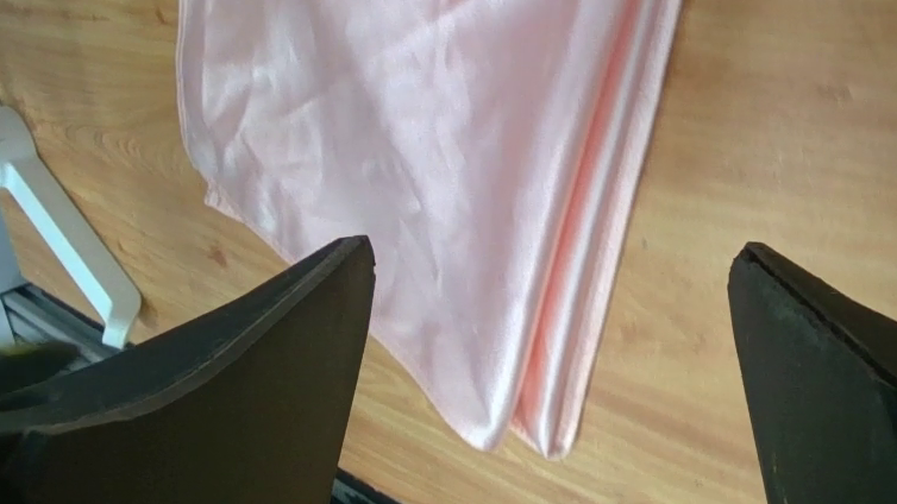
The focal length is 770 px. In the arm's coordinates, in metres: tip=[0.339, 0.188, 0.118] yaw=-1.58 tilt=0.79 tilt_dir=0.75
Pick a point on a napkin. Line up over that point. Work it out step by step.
Napkin: pixel (406, 60)
Going straight down, the gripper lands at: (749, 123)
Offset right in the picture ≈ -0.143 m
Offset up in the picture ≈ 0.004 m
Picture right, in the arm's axes = (cos(yaw), sin(yaw)) = (cos(-1.58), sin(-1.58)) = (-0.009, -1.000)
Picture up, in the arm's axes = (-sin(yaw), cos(yaw)) = (1.000, -0.009)
Move = offset right × picture right + offset up × picture up = -0.143 × (-0.009, -1.000) + 0.004 × (1.000, -0.009) = (0.005, 0.143) m
Target = tip + move = (0.339, 0.188) + (0.005, 0.143) = (0.344, 0.331) m
Length of the move = √(0.005² + 0.143²) = 0.143 m
Already lined up (within 0.02 m)? 0.143 ≥ 0.02, so no
